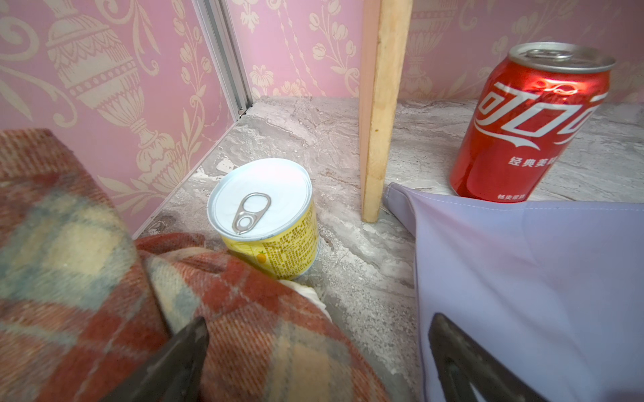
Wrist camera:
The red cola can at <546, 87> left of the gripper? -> nope
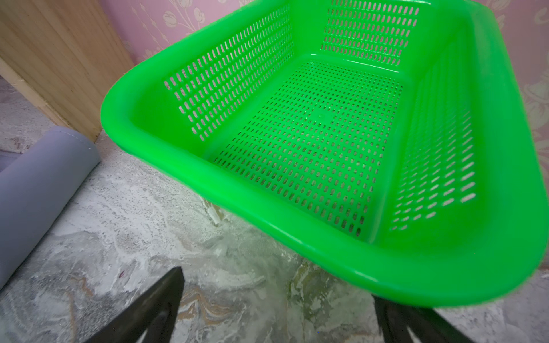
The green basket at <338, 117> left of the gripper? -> nope
